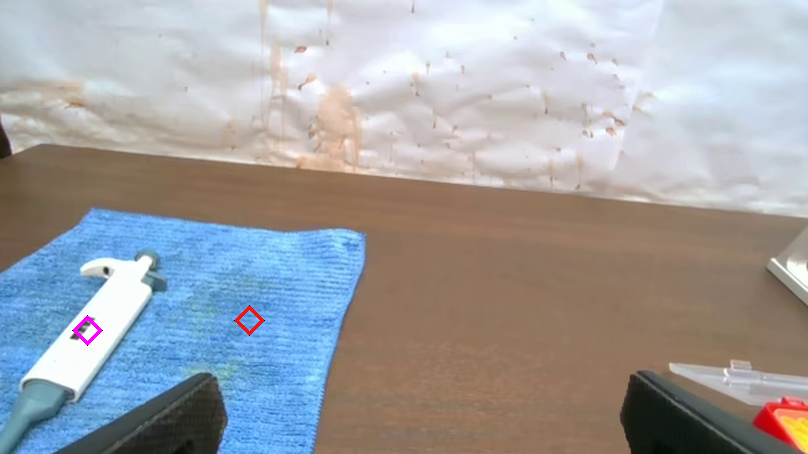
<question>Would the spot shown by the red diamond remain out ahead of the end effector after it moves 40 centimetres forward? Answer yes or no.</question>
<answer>no</answer>
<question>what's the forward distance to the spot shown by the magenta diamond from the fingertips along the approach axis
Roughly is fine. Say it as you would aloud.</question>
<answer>fifteen centimetres</answer>
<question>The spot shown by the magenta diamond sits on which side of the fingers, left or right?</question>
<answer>left</answer>
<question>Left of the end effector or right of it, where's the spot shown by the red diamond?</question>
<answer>left</answer>
